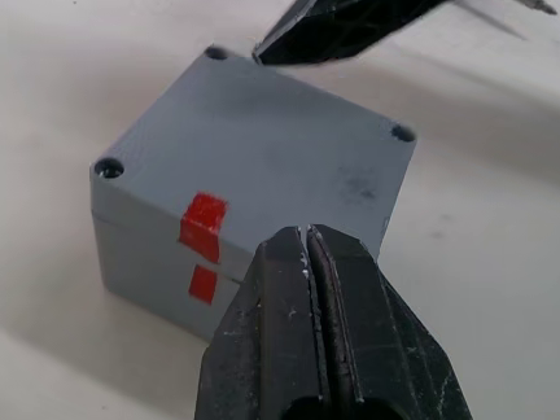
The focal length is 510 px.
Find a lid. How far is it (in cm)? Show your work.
Location: (268, 144)
Endpoints: (135, 124), (384, 229)
Apparent size = √((384 − 135)² + (229 − 124)²) = 270 px
True size ≈ 7.4 cm
Depth = focal length × true size / apparent size = 510 × 7.4 / 270 = 14.0 cm
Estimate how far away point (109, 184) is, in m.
0.13
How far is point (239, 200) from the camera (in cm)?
13.3
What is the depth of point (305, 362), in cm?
6.0
